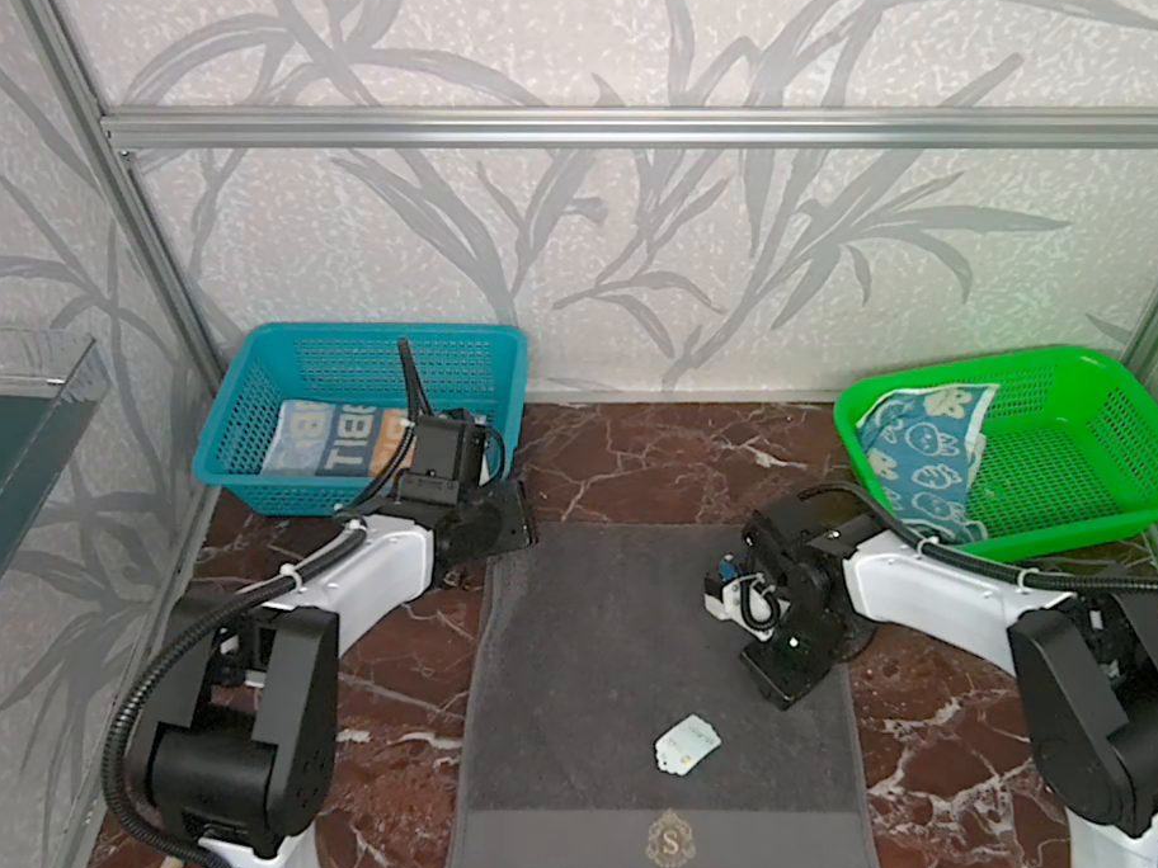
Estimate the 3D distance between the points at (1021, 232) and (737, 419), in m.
0.402
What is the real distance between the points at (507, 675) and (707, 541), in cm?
27.8
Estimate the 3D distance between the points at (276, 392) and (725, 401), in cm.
58.3
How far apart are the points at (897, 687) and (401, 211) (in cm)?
75.6
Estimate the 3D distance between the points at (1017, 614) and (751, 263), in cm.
66.5
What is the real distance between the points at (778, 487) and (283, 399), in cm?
64.2
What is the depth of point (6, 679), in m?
0.856
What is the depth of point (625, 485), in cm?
115.7
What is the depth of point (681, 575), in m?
1.045
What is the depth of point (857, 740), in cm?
92.7
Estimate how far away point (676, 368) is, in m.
1.249
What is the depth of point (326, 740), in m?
0.541
